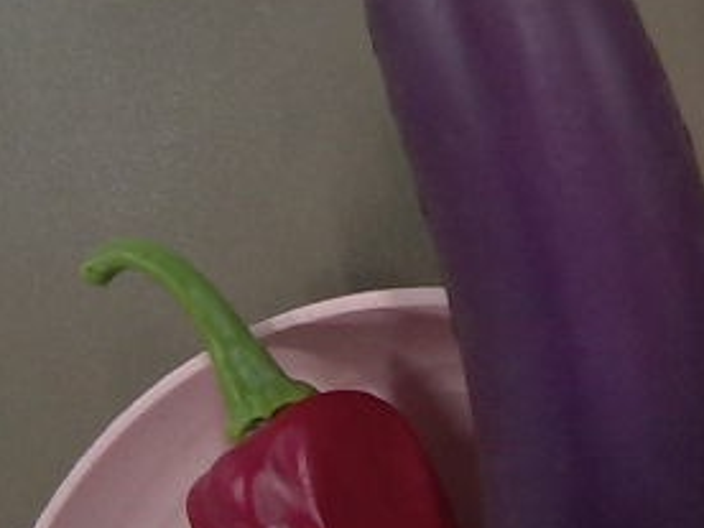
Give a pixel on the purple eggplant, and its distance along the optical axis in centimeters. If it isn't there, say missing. (598, 304), 12.7 cm
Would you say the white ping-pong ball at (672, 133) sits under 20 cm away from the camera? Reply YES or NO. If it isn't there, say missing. missing
